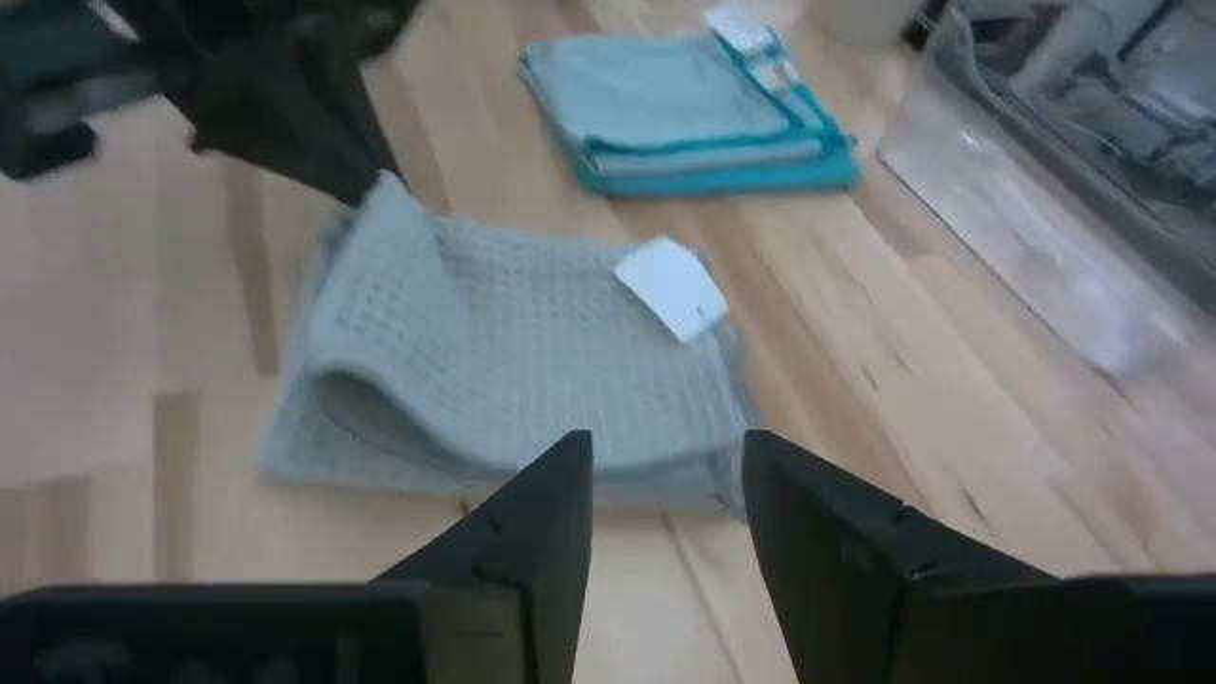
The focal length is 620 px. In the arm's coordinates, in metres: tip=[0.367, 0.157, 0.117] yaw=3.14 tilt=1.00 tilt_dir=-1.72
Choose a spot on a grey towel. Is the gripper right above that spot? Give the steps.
Grey towel: pixel (504, 352)
Where the gripper would land: (551, 620)
Gap right in the image ~ -0.028 m
Gap up in the image ~ 0.108 m
Image right, in the arm's axes = (cos(yaw), sin(yaw)) = (cos(3.14), sin(3.14)) = (-1.000, 0.002)
Image up, in the arm's axes = (-sin(yaw), cos(yaw)) = (-0.002, -1.000)
Move = gap right * image right + gap up * image up = -0.028 * (-1.000, 0.002) + 0.108 * (-0.002, -1.000) = (0.028, -0.108) m
Goal = tip + move = (0.367, 0.157) + (0.028, -0.108) = (0.395, 0.049) m
Distance to move = sqrt(0.028**2 + (-0.108)**2) = 0.112 m
Lined up (within 0.02 m)? 0.112 >= 0.02, so no
